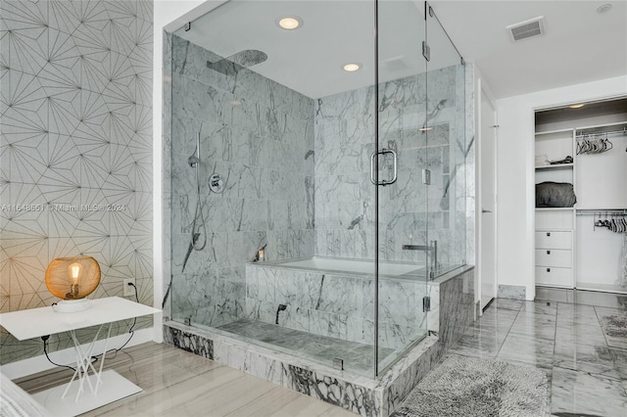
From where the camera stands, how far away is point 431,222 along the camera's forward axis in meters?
2.44

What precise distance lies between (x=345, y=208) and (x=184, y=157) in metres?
1.32

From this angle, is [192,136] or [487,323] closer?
[192,136]

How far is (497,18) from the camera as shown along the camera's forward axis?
2.61 metres

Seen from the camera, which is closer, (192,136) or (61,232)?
(61,232)

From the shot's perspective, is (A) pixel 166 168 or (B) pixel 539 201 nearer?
(A) pixel 166 168

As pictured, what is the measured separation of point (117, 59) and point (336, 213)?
1.96 metres

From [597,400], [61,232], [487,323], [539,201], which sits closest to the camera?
[597,400]

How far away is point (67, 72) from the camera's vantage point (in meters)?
2.15

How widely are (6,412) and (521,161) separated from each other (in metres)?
4.56

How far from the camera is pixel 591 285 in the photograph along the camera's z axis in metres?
4.59

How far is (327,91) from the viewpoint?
10.3 feet

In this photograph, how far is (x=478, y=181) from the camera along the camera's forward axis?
333 cm

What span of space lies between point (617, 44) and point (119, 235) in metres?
4.01

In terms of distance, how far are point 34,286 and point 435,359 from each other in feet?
7.36

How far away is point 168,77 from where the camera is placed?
261 cm

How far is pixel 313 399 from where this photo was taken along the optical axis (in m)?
1.72

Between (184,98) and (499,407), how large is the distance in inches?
102

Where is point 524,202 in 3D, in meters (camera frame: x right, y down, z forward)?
(2.32, -0.07, 4.13)

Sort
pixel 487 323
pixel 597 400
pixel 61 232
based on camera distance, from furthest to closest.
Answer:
pixel 487 323
pixel 61 232
pixel 597 400

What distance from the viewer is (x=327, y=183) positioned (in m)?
3.38

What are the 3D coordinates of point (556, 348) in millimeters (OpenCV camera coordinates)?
(1588, 917, 2451)

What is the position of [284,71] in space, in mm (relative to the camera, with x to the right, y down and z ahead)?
(-220, -1039, 2855)
